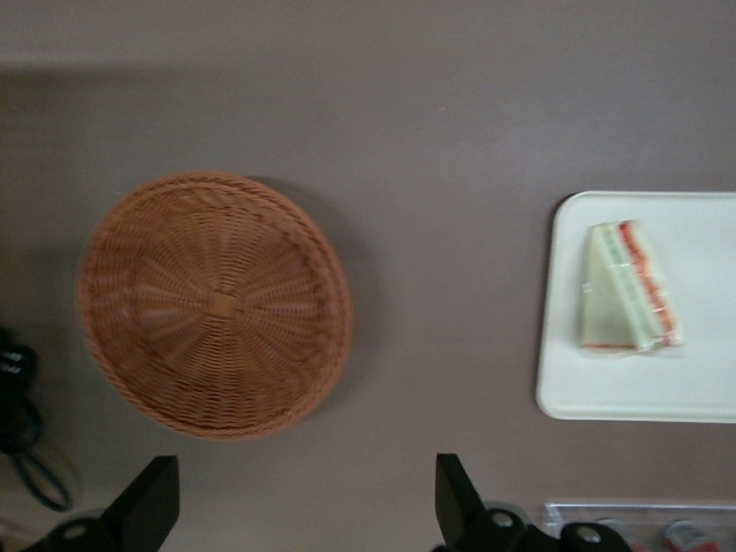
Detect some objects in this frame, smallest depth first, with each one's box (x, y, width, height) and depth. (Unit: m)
white tray: [537, 192, 199, 231]; 0.485 m
round wicker basket: [79, 172, 273, 267]; 0.504 m
clear plastic container: [540, 501, 196, 51]; 0.561 m

